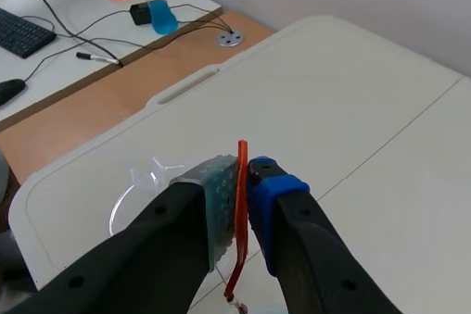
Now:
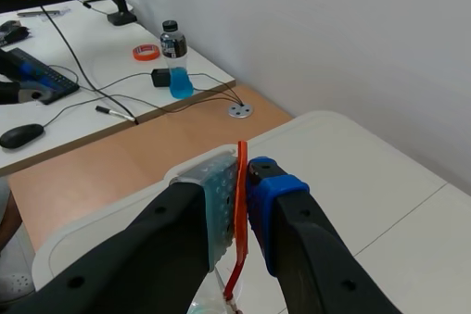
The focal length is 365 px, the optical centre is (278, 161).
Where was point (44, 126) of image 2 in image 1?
[26, 80]
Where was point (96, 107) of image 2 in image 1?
[77, 54]
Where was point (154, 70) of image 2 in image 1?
[132, 7]
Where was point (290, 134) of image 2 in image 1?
[279, 45]
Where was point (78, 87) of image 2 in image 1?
[55, 35]
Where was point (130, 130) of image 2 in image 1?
[115, 73]
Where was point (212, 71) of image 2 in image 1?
[196, 1]
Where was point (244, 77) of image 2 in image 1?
[231, 2]
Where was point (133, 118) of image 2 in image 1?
[116, 60]
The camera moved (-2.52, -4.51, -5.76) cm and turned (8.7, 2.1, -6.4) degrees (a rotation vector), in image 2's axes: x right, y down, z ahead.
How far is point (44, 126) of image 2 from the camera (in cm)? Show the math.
In image 1: (26, 80)
Lens distortion: too large to triangulate
Depth by eye ≈ 98.4 cm
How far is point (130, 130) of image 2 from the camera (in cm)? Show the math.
In image 1: (115, 73)
Lens distortion: small
Without the rotation = (115, 73) rotated by (-8.7, -2.1, 6.4) degrees = (111, 111)
Parallax in x = 111 − 130 = -19 px
Pixels from centre = 111 − 278 = -167 px
Depth = (focal length × move right − pixels from centre × move ahead) / parallax = (365 × (-2.52) − (-167) × (-5.76)) / (-19) = (-919.8 − 961.92) / (-19) = -1881.72 / (-19) = 99.0 cm
